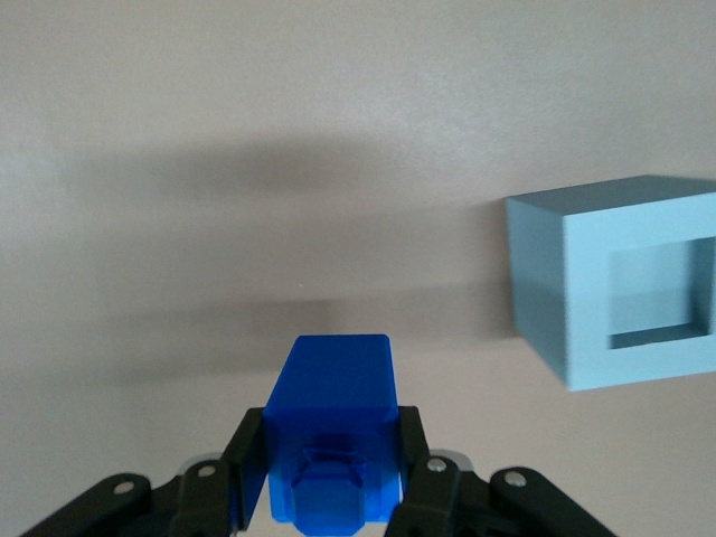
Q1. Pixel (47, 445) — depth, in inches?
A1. 12.1 in

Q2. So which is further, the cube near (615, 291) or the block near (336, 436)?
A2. the cube

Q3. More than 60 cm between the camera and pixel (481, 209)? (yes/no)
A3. no

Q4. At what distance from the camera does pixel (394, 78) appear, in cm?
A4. 24.8 cm

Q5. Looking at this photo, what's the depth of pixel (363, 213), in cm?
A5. 26.9 cm

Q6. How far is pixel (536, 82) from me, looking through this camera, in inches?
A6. 9.8 in

